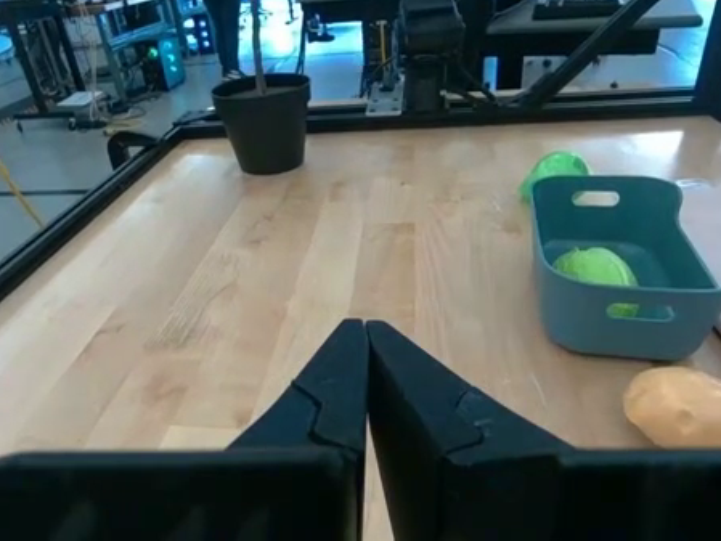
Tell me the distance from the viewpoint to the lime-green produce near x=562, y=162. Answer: ~47.0 cm
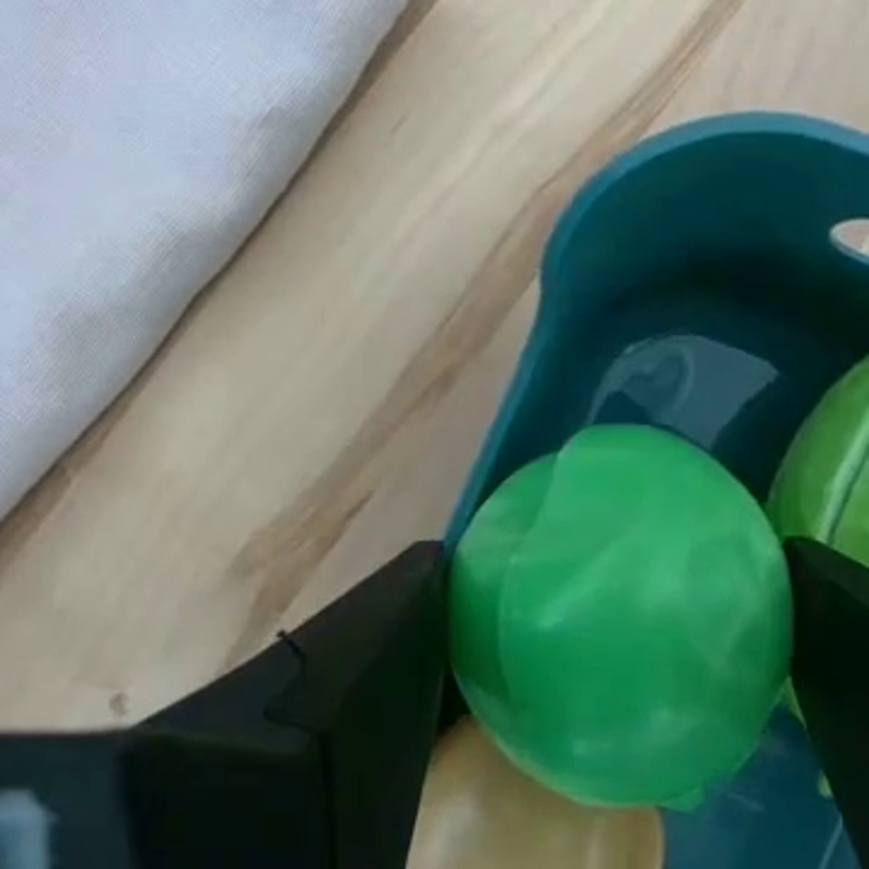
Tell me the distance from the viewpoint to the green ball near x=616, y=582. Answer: ~8.0 cm
